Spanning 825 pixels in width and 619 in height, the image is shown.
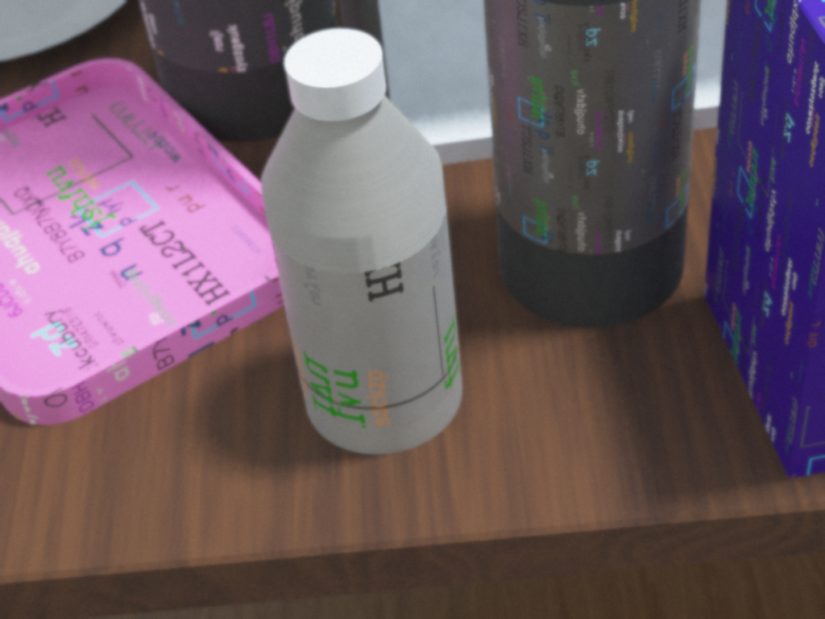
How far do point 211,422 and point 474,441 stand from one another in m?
0.102

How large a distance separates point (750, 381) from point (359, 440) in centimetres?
14.7

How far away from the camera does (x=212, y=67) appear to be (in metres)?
0.652

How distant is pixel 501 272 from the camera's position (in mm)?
599

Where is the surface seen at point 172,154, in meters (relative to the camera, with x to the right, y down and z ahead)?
(-0.111, -0.072, 0.674)

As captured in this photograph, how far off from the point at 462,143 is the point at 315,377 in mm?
170

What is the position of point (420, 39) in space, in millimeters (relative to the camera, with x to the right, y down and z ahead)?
(4, -131, 706)

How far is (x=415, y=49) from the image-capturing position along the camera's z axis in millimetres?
700

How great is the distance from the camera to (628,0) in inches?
18.58

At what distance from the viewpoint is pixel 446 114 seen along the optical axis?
0.663m

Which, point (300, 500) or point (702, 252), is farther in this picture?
point (702, 252)

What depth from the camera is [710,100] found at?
0.654 m

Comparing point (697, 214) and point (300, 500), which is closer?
point (300, 500)

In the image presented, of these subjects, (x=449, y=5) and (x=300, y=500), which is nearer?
(x=300, y=500)

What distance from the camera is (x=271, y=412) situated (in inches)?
22.12

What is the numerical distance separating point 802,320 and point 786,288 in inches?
0.56

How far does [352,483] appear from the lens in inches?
21.02
